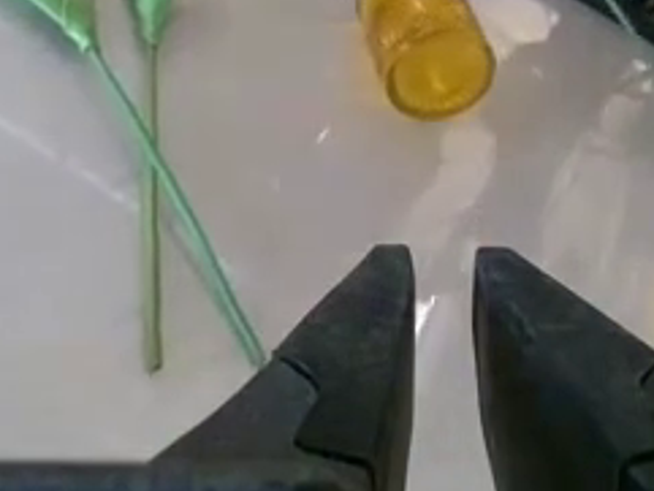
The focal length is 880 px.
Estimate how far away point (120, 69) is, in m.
0.425
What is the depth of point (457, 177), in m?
0.472
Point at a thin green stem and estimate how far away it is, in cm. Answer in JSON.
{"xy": [232, 310], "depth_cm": 34.0}
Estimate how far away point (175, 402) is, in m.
0.300
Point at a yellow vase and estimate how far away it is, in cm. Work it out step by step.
Position in the image: (430, 47)
Edge pixels: (372, 53), (467, 5)
Span in the image = √((467 − 372)² + (53 − 5)²) = 106 px
Actual span ≈ 5.8 cm
Distance = focal length × actual span ÷ span in the image = 880 × 5.8 ÷ 106 = 48.2 cm
